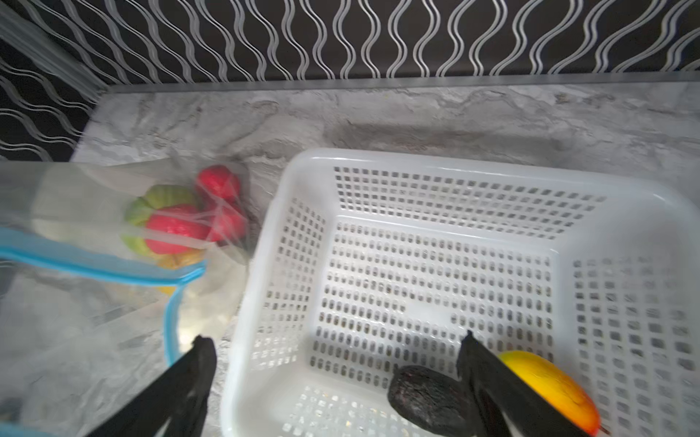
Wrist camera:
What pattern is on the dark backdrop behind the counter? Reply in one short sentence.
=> It has rows of wavy white and grey lines.
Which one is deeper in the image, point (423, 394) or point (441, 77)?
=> Point (441, 77)
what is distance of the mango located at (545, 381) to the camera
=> About 22 centimetres
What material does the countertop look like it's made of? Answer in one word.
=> Marble
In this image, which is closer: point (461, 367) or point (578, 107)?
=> Point (461, 367)
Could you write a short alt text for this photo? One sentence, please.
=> A robot gripper hovers over a white plastic basket holding a dark, bumpy item and a yellow-orange one, beside a clear bag of colorful produce-like items.
